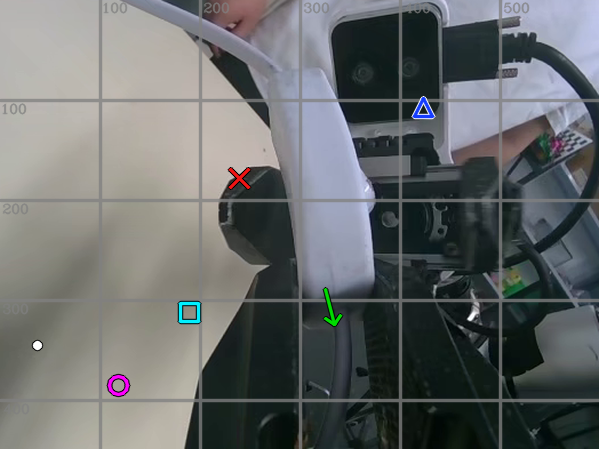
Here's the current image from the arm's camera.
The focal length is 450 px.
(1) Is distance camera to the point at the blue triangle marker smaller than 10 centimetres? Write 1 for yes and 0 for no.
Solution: 0
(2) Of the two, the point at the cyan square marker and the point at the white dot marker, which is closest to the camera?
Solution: the point at the white dot marker
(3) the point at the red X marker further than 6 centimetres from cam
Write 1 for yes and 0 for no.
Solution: 1
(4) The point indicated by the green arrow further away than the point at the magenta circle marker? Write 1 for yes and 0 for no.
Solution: 0
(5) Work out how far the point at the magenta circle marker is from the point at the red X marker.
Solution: roughly 13.5 centimetres
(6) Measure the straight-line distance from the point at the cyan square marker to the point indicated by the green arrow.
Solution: roughly 21.8 centimetres
